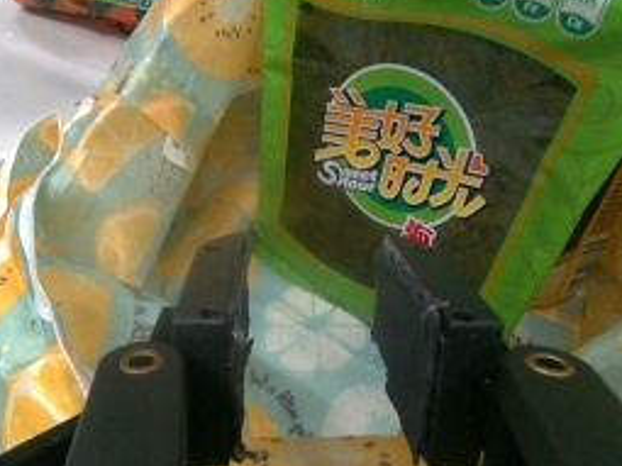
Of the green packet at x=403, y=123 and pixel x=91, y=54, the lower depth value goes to the green packet at x=403, y=123.
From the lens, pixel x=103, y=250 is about 15.1 cm away.
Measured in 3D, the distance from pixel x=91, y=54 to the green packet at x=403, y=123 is 25.4 cm.
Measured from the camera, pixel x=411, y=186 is 16.5 cm away.
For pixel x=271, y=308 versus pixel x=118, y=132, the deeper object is pixel x=271, y=308.
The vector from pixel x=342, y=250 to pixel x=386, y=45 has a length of 7.4 cm.
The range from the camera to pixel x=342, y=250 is 19.4 cm.
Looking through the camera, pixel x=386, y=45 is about 14.9 cm away.
